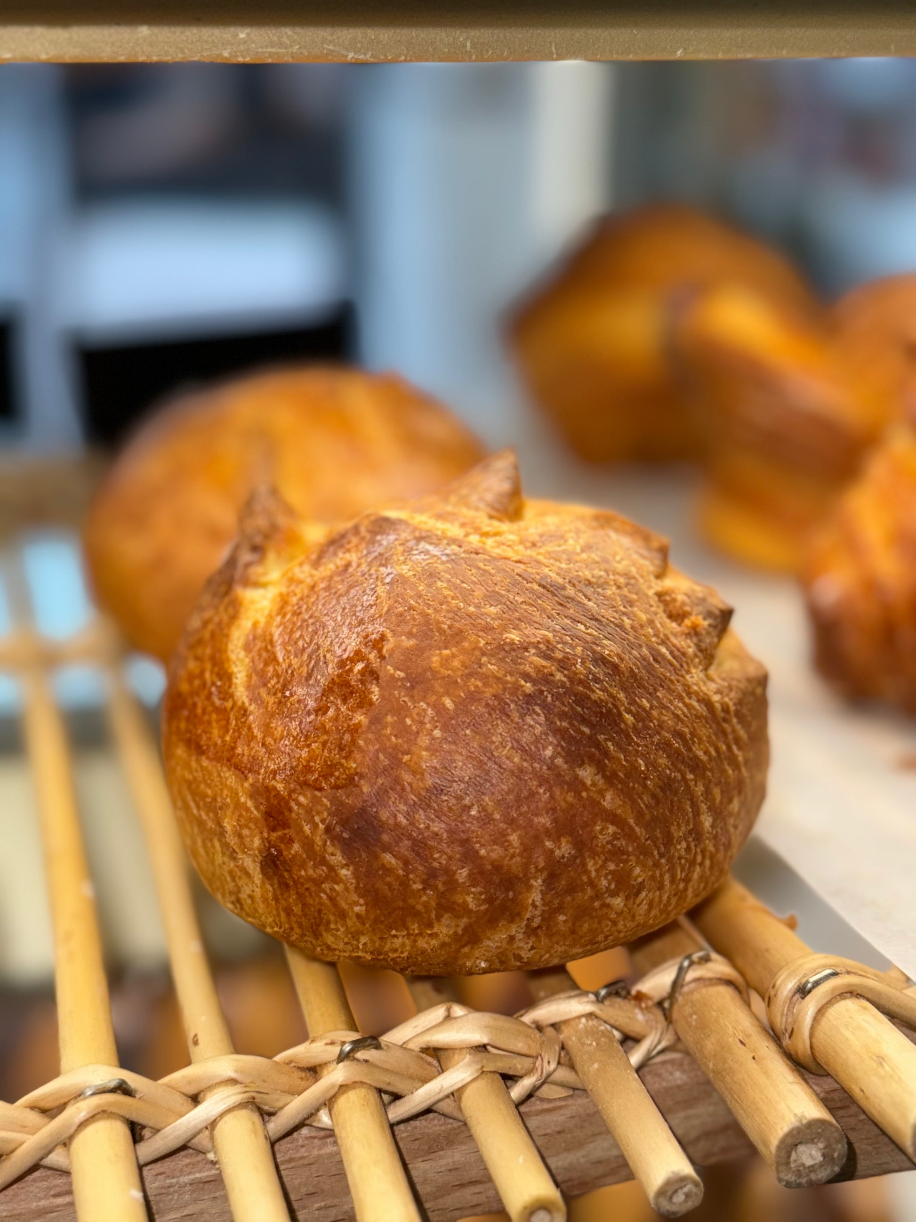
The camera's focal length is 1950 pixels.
> Checking: how far is the bamboo rod seen at (749, 1068) from the spot at (639, 1036) (inches)? Tell me briefly.
Straight line: 0.9 inches.
> Find the distance between the spot at (381, 561) and the camera. I need it in inches. Tell me briefly.
13.5 inches or so.
> Tell which is farther away: the spot at (908, 858) or the bamboo rod seen at (749, 1068). Answer in a sentence.
The spot at (908, 858) sits farther back.
> camera to the spot at (639, 1036) distance pls
I need it in inches. Tell me briefly.
Roughly 13.4 inches.
> Work out how far the spot at (219, 524) is from the camera's viewpoint. I need it in inches. Answer in a sentence.
I'd estimate 18.9 inches.
